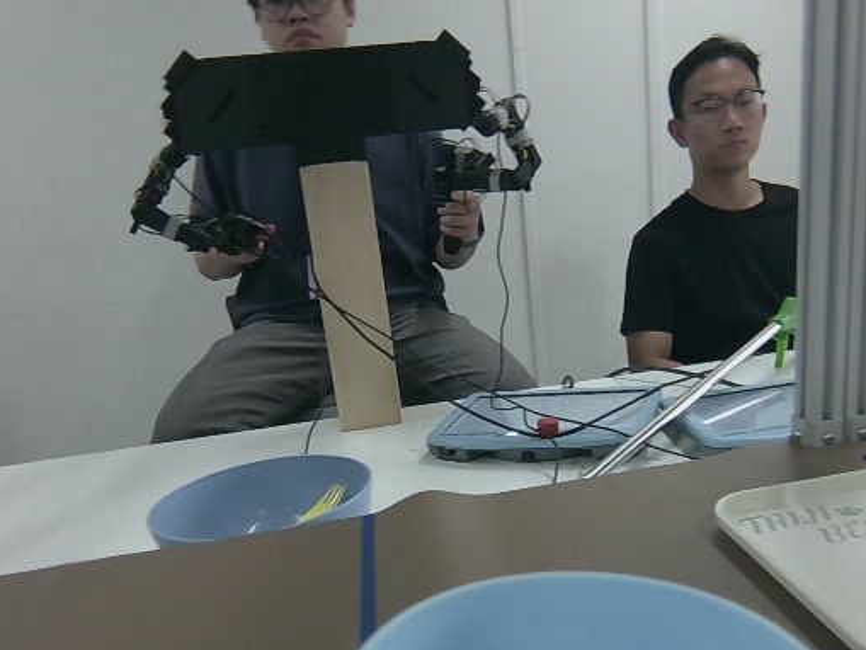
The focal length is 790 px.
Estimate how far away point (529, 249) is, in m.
2.524
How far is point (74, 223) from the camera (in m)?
2.228
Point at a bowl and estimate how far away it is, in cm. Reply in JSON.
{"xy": [254, 497], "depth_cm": 78.2}
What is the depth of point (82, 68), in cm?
214.1
